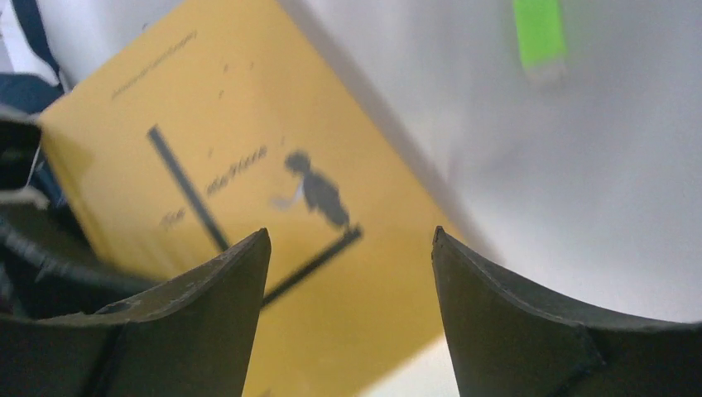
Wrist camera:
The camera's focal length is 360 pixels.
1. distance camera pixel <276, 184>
Close to 0.174 metres.
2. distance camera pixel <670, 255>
Close to 0.119 metres.
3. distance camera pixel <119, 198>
Close to 0.178 metres.
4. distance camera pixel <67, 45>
Close to 0.402 metres.
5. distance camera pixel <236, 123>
Close to 0.183 metres.
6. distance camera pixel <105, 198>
Close to 0.179 metres.
